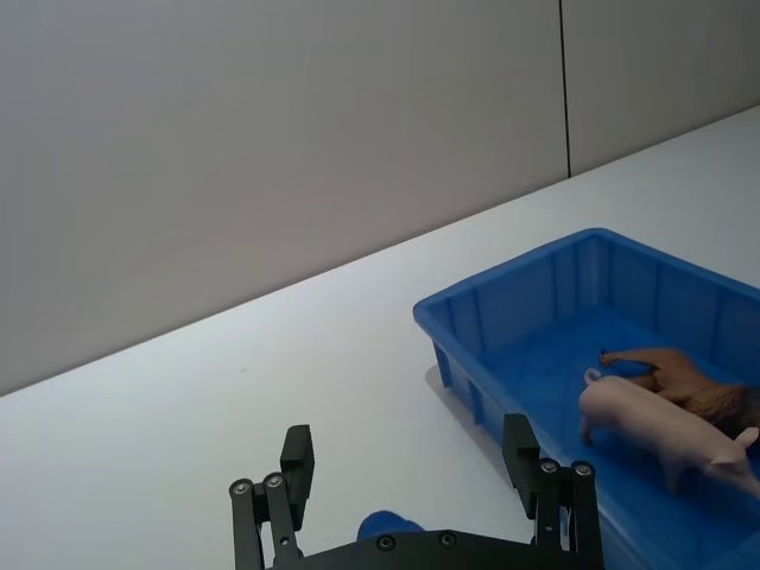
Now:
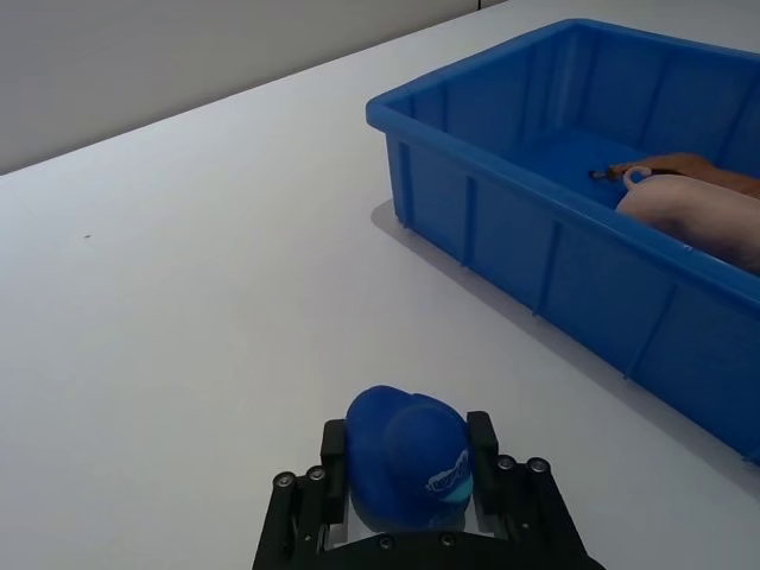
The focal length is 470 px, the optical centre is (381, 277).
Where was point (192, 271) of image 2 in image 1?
[300, 405]
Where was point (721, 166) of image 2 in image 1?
[715, 358]
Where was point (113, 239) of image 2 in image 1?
[258, 376]
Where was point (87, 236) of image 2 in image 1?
[244, 373]
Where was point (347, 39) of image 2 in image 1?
[448, 214]
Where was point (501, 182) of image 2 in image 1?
[475, 379]
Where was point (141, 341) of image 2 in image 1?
[261, 452]
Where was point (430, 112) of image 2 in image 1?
[462, 308]
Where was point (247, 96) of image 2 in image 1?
[366, 263]
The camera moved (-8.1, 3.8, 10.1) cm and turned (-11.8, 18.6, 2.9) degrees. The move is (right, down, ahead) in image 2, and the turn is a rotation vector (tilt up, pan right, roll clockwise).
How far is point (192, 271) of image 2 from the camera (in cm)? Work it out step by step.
Same point in image 1: (300, 405)
Lens distortion: small
Without the rotation = (300, 405) rotated by (11.8, -18.6, -2.9) degrees = (138, 321)
Disparity in x = 138 − 192 = -54 px
Pixels from centre = 138 − 381 = -243 px
Depth = (focal length × move right − pixels from centre × move ahead) ÷ disparity = (470 × (-8.1) − (-243) × 10.1) ÷ (-54) = (-3807 − (-2454.3)) ÷ (-54) = -1352.7 ÷ (-54) = 25.1 cm
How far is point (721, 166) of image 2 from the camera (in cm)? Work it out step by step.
Same point in image 1: (715, 358)
Lens distortion: small
Without the rotation = (715, 358) rotated by (11.8, -18.6, -2.9) degrees = (521, 244)
Disparity in x = 521 − 721 = -200 px
Pixels from centre = 521 − 381 = 140 px
Depth = (focal length × move right − pixels from centre × move ahead) ÷ disparity = (470 × (-8.1) − 140 × 10.1) ÷ (-200) = (-3807 − 1414) ÷ (-200) = -5221 ÷ (-200) = 26.1 cm
